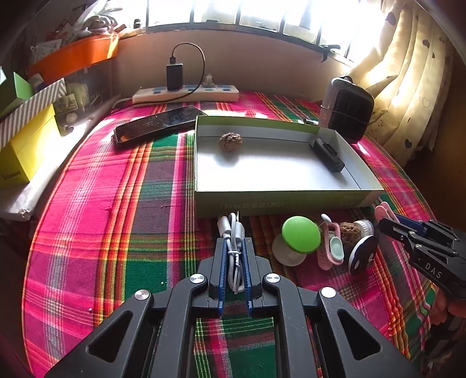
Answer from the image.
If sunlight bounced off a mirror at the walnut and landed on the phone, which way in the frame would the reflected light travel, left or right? Left
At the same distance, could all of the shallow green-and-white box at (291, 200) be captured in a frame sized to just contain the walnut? No
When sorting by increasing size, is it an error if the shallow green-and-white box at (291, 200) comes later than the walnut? No
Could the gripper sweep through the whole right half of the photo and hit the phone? No
